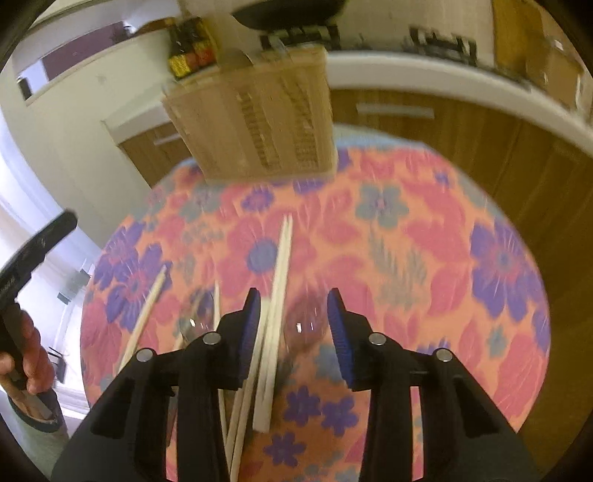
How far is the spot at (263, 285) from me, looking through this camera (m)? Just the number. 0.202
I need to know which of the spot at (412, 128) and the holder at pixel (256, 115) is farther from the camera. spot at (412, 128)
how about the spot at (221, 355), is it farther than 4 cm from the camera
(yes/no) yes
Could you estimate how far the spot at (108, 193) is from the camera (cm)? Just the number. 46.2
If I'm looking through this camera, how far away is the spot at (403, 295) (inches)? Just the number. 6.8
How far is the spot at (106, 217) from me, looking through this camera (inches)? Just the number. 18.2
